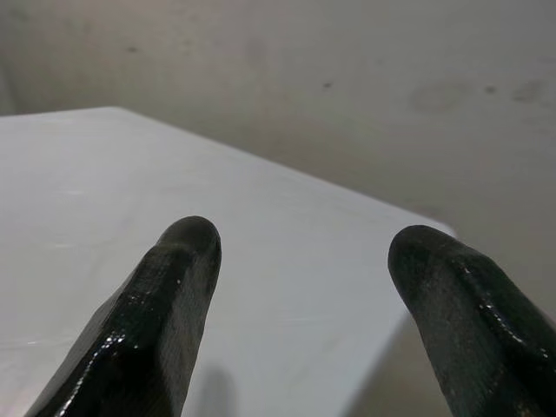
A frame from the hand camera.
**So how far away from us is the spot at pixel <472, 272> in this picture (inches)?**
Around 2.8 inches.

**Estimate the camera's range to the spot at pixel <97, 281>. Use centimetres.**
Around 26.5 centimetres.

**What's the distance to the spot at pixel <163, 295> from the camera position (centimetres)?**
Around 6.3 centimetres.

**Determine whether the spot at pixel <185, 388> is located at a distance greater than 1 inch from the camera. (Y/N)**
Y.

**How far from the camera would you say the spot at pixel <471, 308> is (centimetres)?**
Around 6.6 centimetres.

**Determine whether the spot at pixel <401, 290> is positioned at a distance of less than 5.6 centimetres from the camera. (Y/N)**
N.

